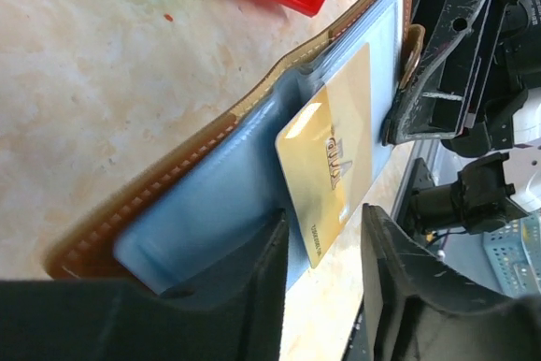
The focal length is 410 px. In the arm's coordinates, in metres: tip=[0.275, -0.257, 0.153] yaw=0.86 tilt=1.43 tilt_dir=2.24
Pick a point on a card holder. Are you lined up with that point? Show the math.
Card holder: pixel (82, 258)
Going straight down, the gripper lands at: (316, 218)
Error right in the picture: about -0.077 m
Error up in the picture: about -0.030 m
Picture right, in the arm's axes = (cos(yaw), sin(yaw)) = (cos(0.86), sin(0.86)) = (0.652, 0.758)
Picture up, in the arm's axes = (-sin(yaw), cos(yaw)) = (-0.758, 0.652)
Move = error right * picture right + error up * picture up = -0.077 * (0.652, 0.758) + (-0.030) * (-0.758, 0.652) = (-0.027, -0.078) m
Target = tip + move = (0.275, -0.257) + (-0.027, -0.078) = (0.248, -0.335) m
Length of the move = sqrt((-0.027)^2 + (-0.078)^2) = 0.083 m
Lined up (within 0.02 m)? 0.083 >= 0.02, so no
